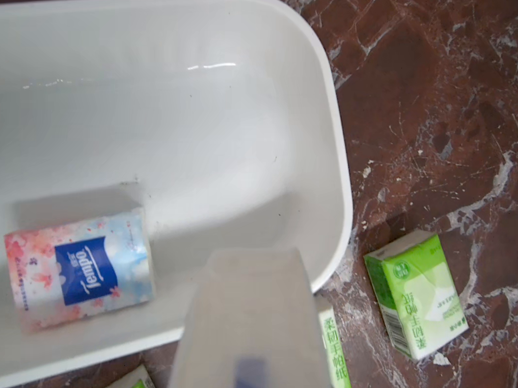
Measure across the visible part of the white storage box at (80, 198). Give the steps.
Actual size ~ 16.4 cm
Edge pixels: (46, 2), (108, 359)
Size in the image = sqrt((108 - 46)**2 + (359 - 2)**2) = 362 px
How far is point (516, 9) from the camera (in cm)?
30.3
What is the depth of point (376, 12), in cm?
27.2
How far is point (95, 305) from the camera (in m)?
0.191
